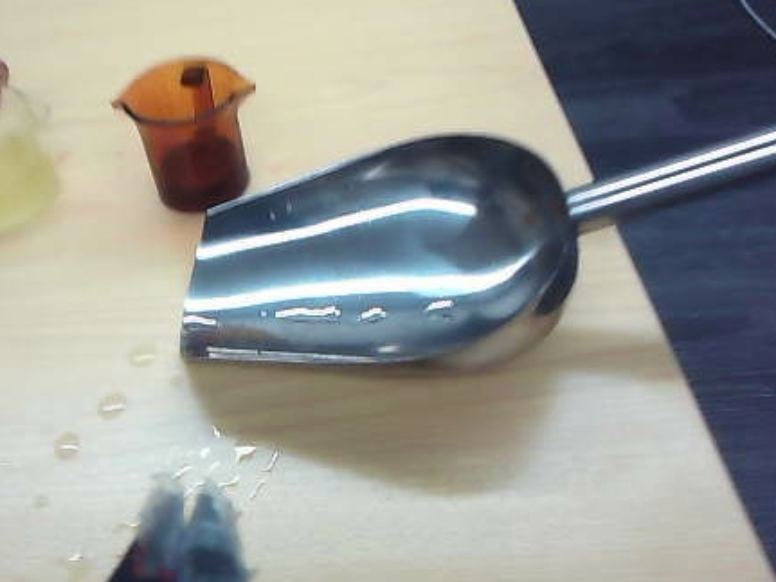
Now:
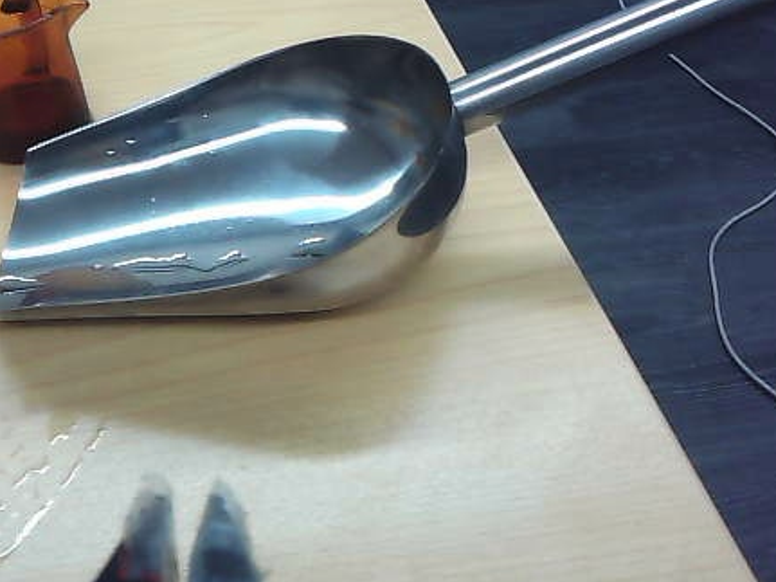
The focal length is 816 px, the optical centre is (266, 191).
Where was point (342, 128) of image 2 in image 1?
[471, 213]
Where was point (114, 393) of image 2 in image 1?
[284, 426]
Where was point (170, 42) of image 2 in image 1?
[312, 98]
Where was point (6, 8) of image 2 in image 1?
[184, 81]
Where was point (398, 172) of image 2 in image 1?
[520, 260]
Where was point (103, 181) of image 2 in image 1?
[268, 245]
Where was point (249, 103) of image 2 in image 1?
[388, 180]
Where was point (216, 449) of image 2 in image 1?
[368, 481]
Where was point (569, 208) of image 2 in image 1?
hidden
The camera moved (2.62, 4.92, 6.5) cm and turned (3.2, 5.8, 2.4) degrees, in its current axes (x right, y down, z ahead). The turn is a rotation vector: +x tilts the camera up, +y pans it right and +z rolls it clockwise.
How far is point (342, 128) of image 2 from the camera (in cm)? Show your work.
In image 1: (471, 213)
Lens distortion: small
Without the rotation = (471, 213) rotated by (-3.2, -5.8, -2.4) degrees = (387, 251)
Shift in y = 251 - 128 = 123 px
Pixels from centre = 251 - 191 = 60 px
Depth = (focal length * move down - pixels from centre * move ahead) / shift = (816 * 4.92 - 60 * 6.5) / 123 = (4014.72 - 390) / 123 = 3624.72 / 123 = 29.5 cm
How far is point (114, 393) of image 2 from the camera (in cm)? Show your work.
In image 1: (284, 426)
Lens distortion: small
Without the rotation = (284, 426) rotated by (-3.2, -5.8, -2.4) degrees = (212, 478)
Shift in x = 212 - 114 = 98 px
Pixels from centre = 212 - 266 = -54 px
Depth = (focal length * move right - pixels from centre * move ahead) / shift = (816 * 2.62 - (-54) * 6.5) / 98 = (2137.92 - (-351)) / 98 = 2488.92 / 98 = 25.4 cm
